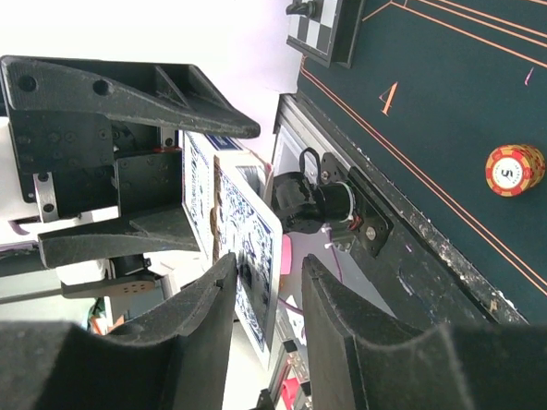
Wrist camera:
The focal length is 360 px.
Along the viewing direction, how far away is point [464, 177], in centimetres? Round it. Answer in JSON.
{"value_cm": 38}
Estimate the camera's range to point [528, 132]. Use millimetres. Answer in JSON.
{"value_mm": 318}
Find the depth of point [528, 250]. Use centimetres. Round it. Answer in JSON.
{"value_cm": 33}
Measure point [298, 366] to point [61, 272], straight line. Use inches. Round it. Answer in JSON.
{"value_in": 24}
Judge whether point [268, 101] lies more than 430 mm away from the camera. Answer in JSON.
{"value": true}
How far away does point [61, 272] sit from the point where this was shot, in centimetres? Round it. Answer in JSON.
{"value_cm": 45}
